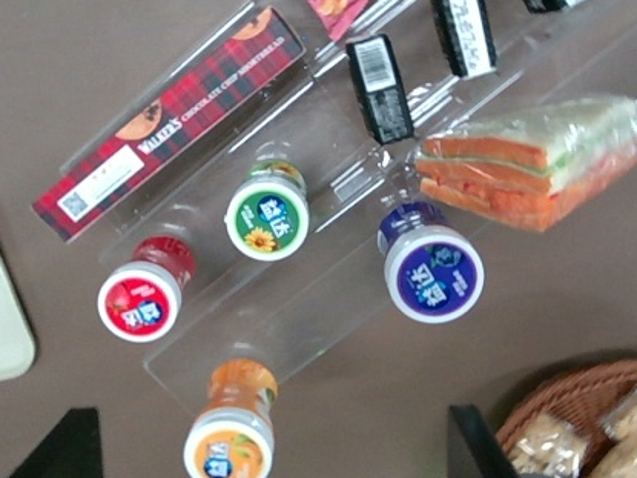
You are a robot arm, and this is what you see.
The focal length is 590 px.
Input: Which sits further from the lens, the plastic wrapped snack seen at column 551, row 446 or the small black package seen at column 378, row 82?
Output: plastic wrapped snack
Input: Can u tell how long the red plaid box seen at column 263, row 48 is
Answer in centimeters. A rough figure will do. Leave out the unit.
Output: 23
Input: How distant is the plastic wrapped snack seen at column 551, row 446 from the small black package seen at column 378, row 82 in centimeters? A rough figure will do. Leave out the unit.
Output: 41
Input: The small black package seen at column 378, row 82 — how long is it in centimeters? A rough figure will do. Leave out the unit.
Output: 7
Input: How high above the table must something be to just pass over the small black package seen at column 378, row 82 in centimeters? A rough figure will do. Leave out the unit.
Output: 15
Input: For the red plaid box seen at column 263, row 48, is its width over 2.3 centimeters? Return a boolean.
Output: true
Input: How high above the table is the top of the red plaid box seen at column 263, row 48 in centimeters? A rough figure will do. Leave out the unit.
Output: 11
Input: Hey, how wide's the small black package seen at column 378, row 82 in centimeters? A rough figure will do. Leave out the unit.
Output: 3
